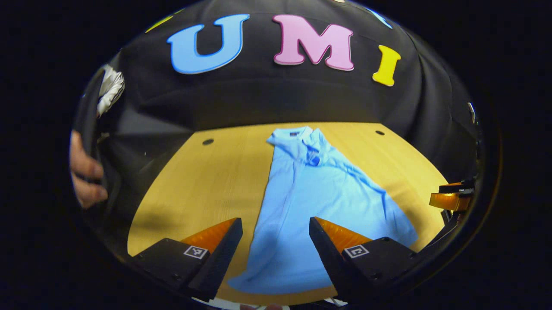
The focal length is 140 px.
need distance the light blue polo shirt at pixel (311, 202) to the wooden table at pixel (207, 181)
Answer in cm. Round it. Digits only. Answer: 28
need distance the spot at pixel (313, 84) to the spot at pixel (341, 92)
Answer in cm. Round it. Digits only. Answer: 15
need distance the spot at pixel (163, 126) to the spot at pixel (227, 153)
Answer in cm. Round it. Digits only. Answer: 42
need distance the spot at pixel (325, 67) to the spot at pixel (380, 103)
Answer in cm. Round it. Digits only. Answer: 43
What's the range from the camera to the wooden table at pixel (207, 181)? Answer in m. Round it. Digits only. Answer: 0.35
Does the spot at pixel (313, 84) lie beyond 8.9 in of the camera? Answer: yes
